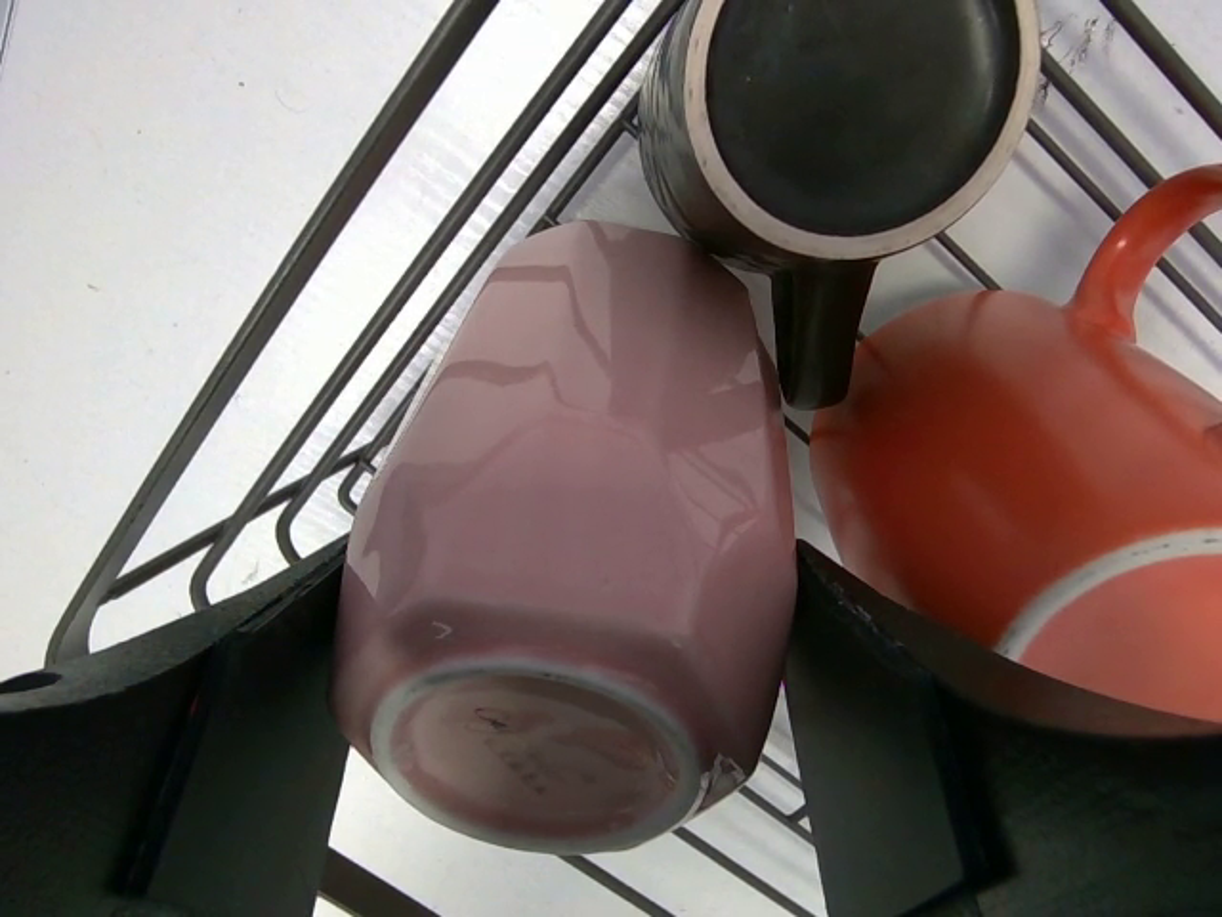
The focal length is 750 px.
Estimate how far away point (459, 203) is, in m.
0.208
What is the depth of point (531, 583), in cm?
9.3
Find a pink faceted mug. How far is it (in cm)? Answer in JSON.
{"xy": [566, 606], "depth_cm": 9.2}
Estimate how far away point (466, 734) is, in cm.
10.0
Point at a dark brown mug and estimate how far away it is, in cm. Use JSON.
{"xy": [821, 134], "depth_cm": 10.8}
